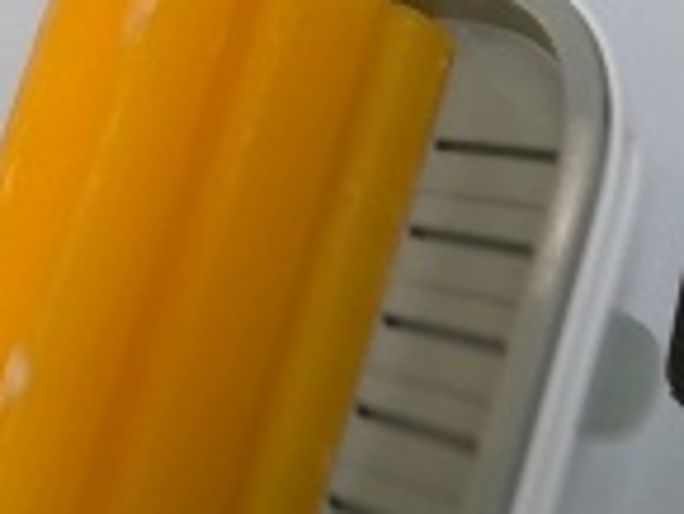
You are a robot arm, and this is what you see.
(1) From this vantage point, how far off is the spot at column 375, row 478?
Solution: approx. 201 millimeters
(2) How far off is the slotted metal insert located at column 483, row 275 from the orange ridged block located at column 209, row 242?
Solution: approx. 59 millimeters
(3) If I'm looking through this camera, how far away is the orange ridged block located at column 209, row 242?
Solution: approx. 177 millimeters
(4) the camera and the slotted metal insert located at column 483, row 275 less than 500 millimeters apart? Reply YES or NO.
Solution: YES
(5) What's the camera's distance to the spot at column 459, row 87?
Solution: approx. 213 millimeters
